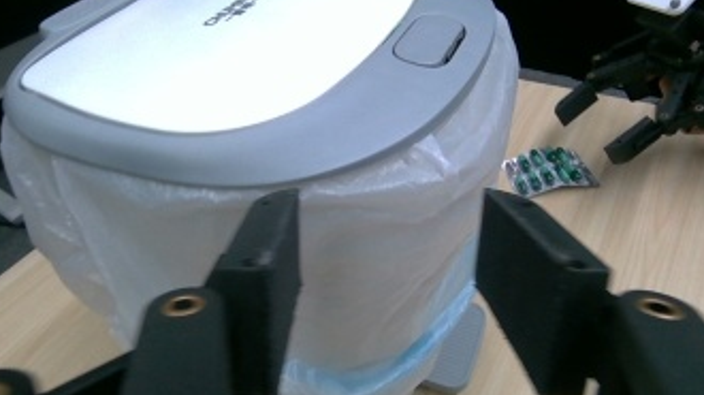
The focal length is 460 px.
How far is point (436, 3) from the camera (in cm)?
20.3
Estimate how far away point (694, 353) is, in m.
0.06
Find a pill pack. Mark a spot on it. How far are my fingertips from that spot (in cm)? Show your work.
Where the fingertips would meet: at (389, 225), depth ≈ 11.4 cm
Pill pack: at (542, 169), depth ≈ 46.1 cm
Forward = object depth - fingertip depth = 46.1 - 11.4 = 34.7 cm
Right of the fingertips ≈ 18.2 cm
Down from the fingertips ≈ -3.2 cm
Distance = sqrt(forward^2 + right^2 + down^2) = sqrt(34.7^2 + 18.2^2 + (-3.2)^2) = 39.3 cm
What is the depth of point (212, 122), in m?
0.15
